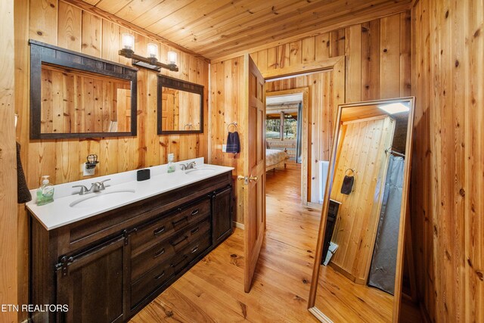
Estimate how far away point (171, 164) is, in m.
2.361
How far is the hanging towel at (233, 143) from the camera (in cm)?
267.2
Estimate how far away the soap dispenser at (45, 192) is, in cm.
137.1
